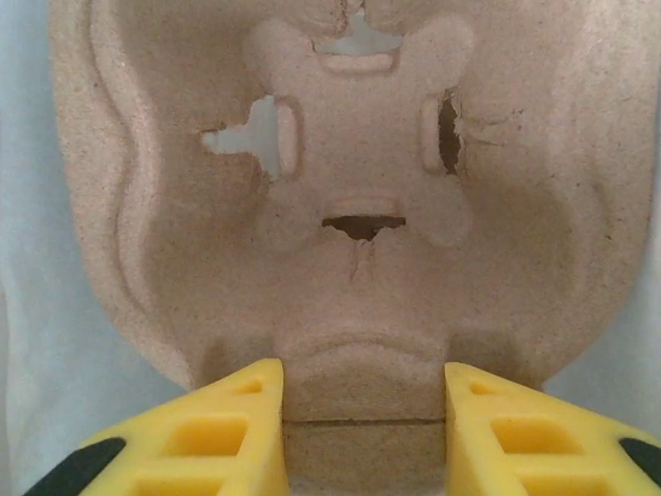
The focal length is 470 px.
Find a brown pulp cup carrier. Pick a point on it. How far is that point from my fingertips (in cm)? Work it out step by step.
Where the fingertips would meet: pixel (371, 385), depth ≈ 9.3 cm
Brown pulp cup carrier: pixel (358, 152), depth ≈ 11.0 cm
Forward = object depth − fingertip depth = 11.0 − 9.3 = 1.7 cm
Right of the fingertips ≈ -0.3 cm
Down from the fingertips ≈ -4.8 cm
Distance = √(forward² + right² + down²) = √(1.7² + (-0.3)² + (-4.8)²) = 5.1 cm
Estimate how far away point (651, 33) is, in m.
0.081
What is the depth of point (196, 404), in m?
0.073
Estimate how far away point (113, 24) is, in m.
0.081
